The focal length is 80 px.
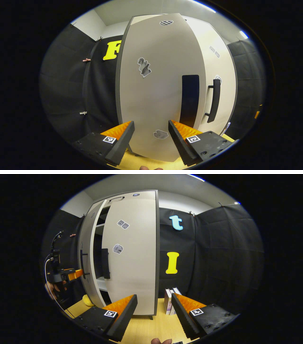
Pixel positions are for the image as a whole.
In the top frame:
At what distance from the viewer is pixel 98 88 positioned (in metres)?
0.702

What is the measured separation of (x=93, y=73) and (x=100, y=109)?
49.6 centimetres

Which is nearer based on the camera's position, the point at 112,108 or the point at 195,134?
the point at 195,134

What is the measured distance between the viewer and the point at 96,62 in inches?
27.85

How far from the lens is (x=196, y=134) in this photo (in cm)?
7.3

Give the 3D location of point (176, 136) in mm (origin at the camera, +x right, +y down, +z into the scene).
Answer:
(37, 84, 85)

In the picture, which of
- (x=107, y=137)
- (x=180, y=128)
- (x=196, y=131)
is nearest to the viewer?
(x=107, y=137)

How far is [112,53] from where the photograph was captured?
73.5 cm

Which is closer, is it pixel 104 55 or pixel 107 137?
pixel 107 137

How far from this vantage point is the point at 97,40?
70.9cm

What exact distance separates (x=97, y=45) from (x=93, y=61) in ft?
1.061

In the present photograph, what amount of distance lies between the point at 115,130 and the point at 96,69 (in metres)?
0.910

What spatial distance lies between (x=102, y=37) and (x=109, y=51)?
438 mm

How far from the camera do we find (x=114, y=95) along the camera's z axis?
0.722 m

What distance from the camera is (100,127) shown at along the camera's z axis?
66.3cm

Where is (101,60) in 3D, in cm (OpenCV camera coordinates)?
(-60.3, -34.7, 71.7)

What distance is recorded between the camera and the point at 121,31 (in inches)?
29.51
